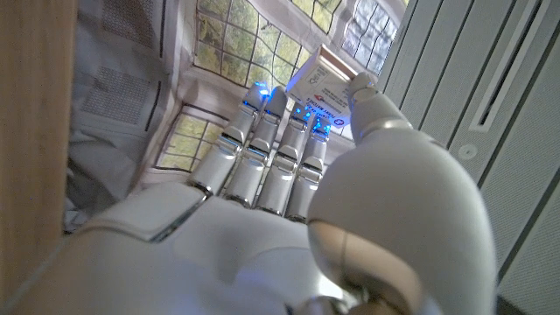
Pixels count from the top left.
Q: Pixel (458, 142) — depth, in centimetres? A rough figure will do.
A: 106 centimetres or so.
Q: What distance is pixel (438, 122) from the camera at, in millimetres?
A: Somewhere near 1160 millimetres.
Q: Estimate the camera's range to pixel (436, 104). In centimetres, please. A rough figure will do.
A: About 119 centimetres from the camera.
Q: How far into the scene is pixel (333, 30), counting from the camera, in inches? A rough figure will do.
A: About 23 inches.
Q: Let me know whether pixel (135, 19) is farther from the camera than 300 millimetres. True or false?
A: True.
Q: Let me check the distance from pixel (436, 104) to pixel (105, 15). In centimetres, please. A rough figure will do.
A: Roughly 152 centimetres.
